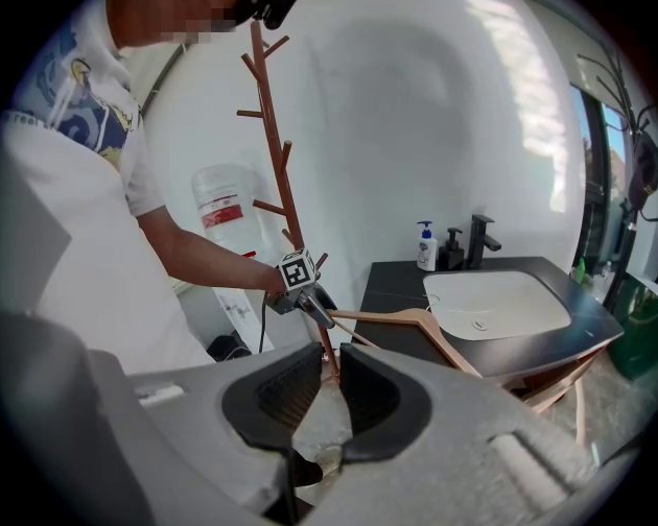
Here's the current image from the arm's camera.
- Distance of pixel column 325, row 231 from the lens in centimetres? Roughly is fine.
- Roughly 68 centimetres from the viewpoint.
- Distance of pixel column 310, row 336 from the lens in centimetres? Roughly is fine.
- Roughly 103 centimetres from the viewpoint.
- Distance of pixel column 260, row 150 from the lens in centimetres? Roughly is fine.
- Roughly 61 centimetres from the viewpoint.
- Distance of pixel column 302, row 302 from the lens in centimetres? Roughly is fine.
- Roughly 36 centimetres from the viewpoint.
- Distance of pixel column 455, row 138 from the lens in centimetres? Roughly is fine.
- Roughly 36 centimetres from the viewpoint.
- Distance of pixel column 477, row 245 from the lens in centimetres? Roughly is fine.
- Roughly 42 centimetres from the viewpoint.
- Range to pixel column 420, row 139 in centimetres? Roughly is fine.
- About 41 centimetres from the camera.
